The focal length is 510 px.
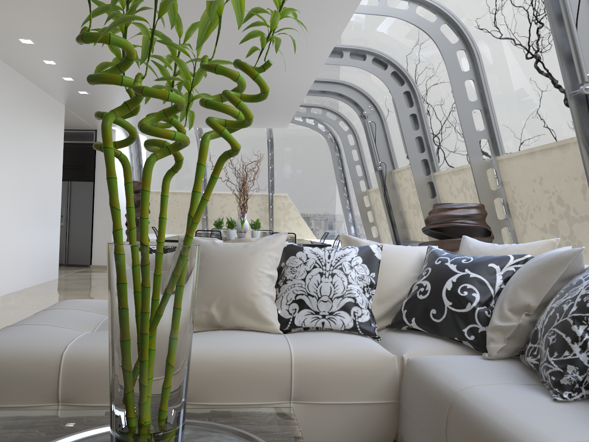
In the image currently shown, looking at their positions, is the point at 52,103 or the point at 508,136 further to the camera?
the point at 52,103

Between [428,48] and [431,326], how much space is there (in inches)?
162

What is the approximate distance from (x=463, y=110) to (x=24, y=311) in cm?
496

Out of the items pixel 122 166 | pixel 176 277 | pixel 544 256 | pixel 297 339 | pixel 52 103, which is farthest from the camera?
pixel 52 103

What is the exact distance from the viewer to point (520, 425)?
1400 millimetres

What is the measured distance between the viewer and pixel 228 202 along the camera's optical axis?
38.2 ft

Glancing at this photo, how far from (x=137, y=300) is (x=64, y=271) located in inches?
376

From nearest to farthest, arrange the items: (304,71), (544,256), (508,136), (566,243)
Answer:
(544,256) < (566,243) < (508,136) < (304,71)

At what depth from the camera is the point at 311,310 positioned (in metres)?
2.47

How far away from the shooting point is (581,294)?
1678mm

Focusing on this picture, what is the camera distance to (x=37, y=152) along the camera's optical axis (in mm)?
7484

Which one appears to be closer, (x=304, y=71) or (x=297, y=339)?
(x=297, y=339)

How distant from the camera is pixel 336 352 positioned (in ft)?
7.15

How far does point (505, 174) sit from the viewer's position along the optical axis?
4.84 meters

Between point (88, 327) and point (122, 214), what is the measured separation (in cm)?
906

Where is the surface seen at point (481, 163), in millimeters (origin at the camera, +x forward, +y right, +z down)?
(4958, 1814, -562)

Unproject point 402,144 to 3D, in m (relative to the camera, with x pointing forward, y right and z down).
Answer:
(7.42, 1.57, -1.11)

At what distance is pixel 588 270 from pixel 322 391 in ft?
3.64

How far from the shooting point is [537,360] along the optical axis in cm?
180

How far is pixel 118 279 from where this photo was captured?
105 centimetres

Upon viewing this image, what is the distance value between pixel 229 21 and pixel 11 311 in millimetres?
3743

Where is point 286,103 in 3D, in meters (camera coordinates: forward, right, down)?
(7.93, -0.13, -1.82)

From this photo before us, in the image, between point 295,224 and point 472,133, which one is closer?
point 472,133
